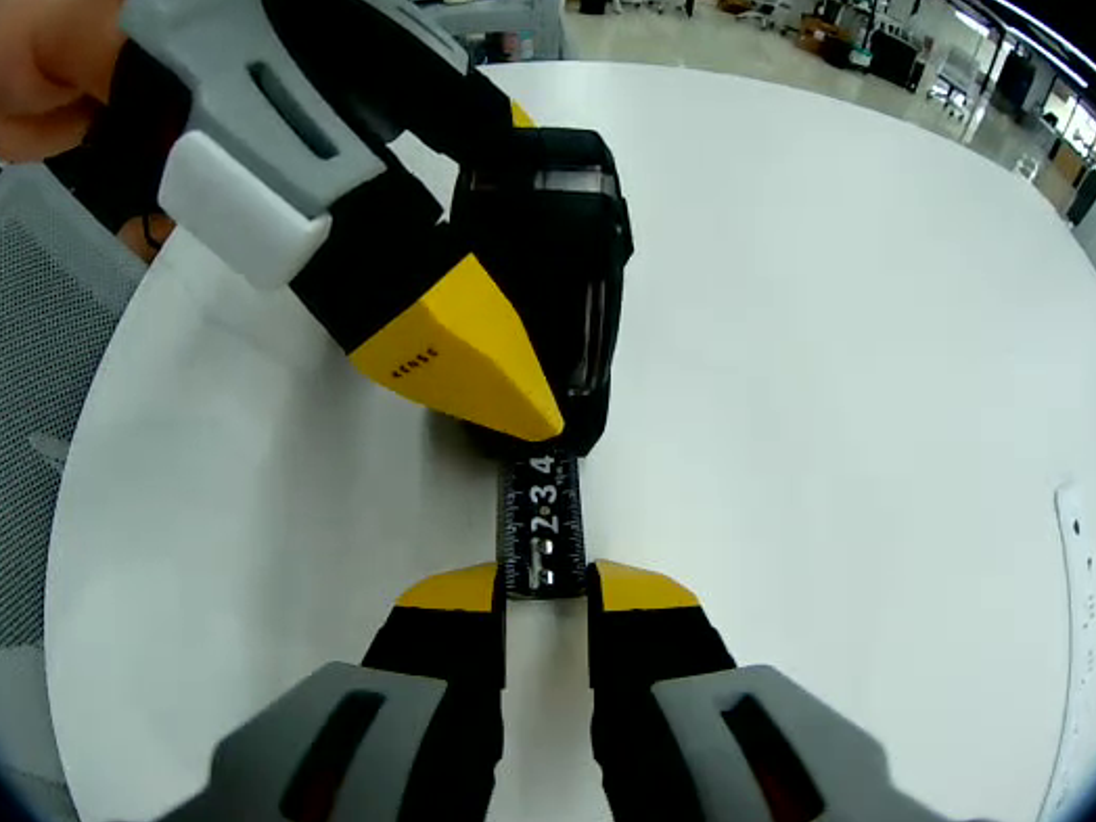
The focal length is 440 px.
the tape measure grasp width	2.3 cm.
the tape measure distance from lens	11.1 cm.
